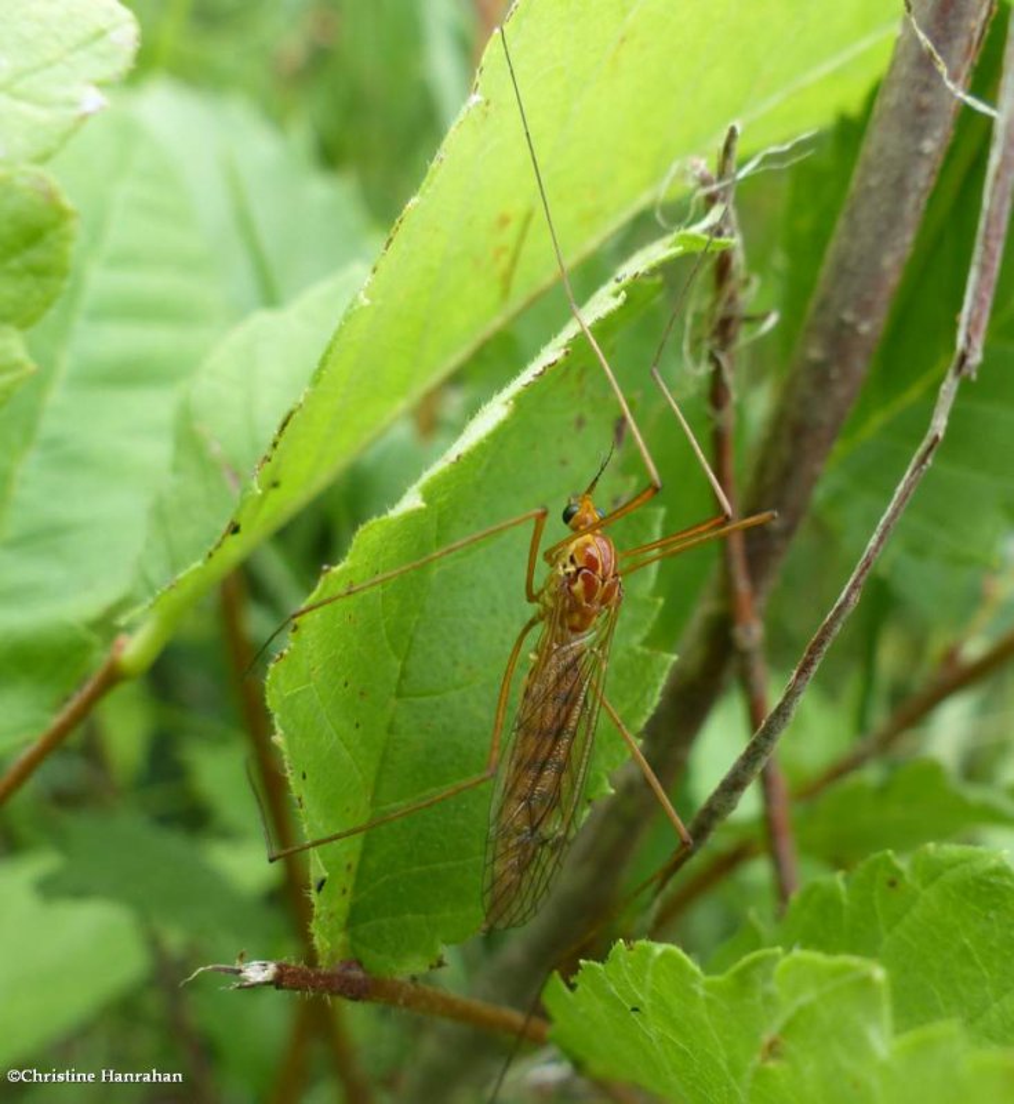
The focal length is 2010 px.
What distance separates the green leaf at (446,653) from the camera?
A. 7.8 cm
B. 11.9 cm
A.
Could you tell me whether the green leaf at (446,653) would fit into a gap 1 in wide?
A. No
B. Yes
B.
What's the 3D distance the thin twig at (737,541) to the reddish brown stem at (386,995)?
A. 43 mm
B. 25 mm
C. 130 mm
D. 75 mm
B.
